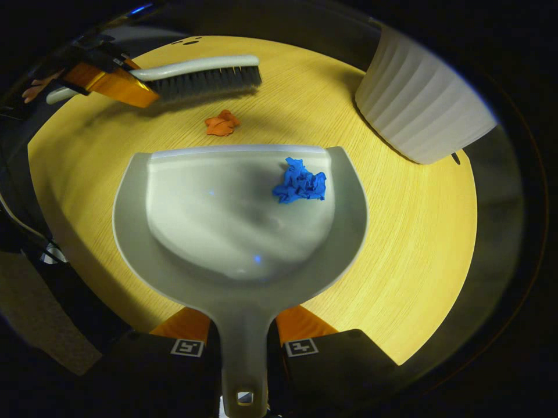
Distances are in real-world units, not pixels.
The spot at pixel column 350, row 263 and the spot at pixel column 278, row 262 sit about 0.065 meters from each other.
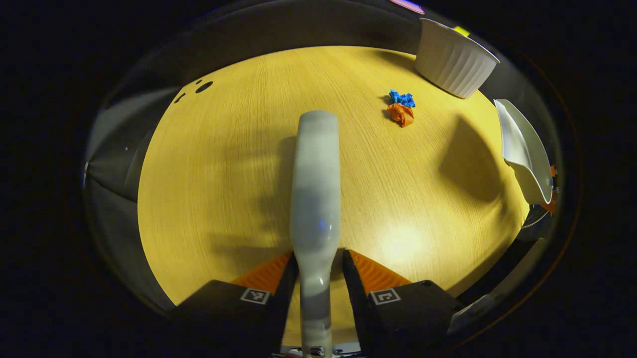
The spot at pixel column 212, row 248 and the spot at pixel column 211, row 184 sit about 0.084 meters from each other.
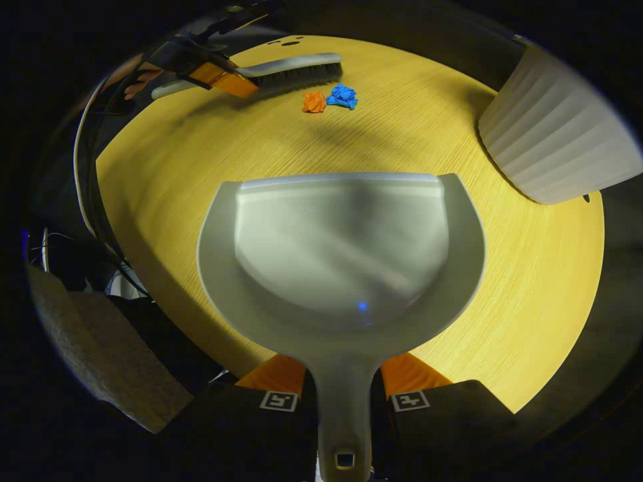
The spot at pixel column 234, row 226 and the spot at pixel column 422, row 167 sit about 0.212 meters from each other.
